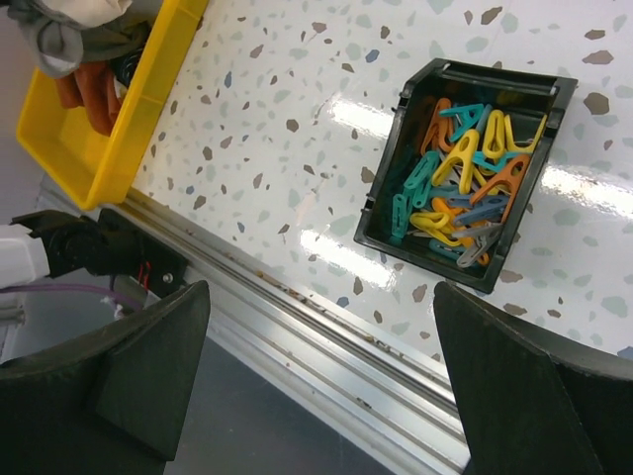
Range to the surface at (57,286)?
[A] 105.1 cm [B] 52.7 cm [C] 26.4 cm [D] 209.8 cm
B
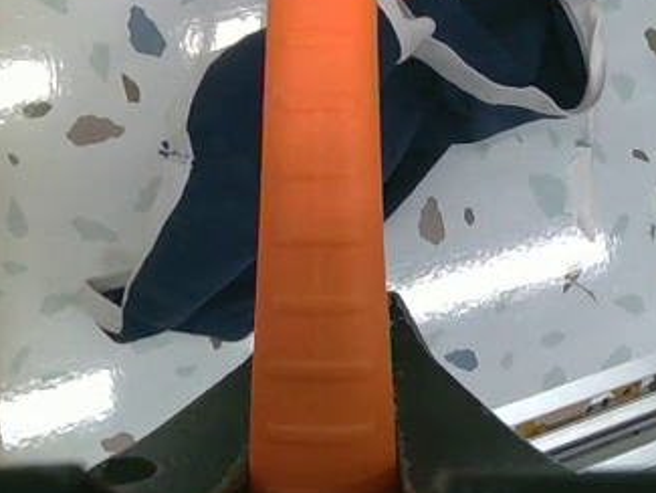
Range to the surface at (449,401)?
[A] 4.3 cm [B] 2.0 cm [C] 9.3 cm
C
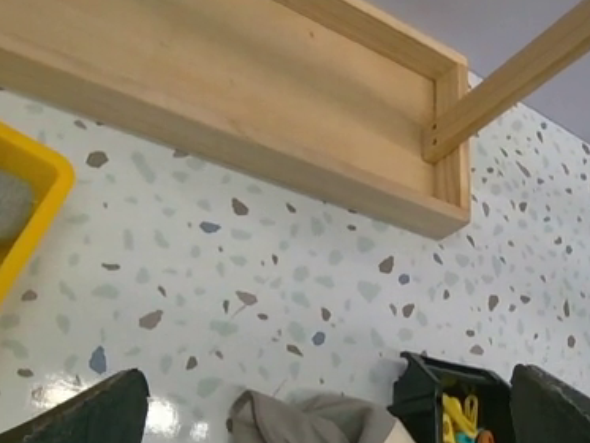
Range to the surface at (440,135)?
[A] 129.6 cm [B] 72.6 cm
B
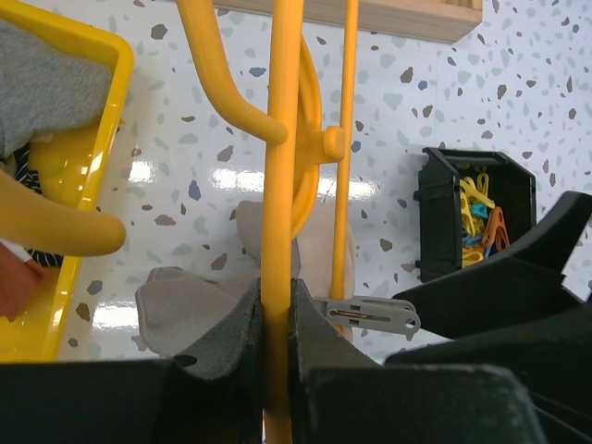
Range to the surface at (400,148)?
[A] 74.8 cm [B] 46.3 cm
B
